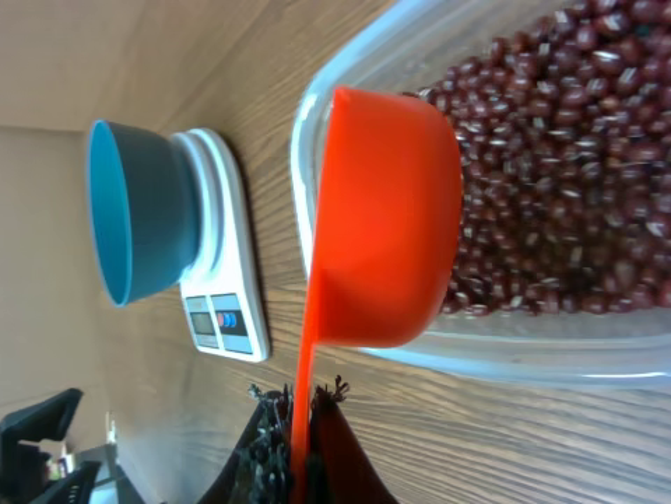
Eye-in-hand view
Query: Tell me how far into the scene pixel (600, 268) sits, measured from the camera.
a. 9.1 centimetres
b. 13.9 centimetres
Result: b. 13.9 centimetres
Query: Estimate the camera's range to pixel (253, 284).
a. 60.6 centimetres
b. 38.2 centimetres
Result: b. 38.2 centimetres
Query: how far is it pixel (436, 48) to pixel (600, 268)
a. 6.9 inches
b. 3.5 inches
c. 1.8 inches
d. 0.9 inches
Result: b. 3.5 inches
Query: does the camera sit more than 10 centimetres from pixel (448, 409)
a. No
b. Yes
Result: b. Yes
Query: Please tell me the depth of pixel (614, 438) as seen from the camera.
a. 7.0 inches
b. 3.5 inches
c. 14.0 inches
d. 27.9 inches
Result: a. 7.0 inches
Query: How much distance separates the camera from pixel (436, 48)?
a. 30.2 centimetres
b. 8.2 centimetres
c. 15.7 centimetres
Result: c. 15.7 centimetres
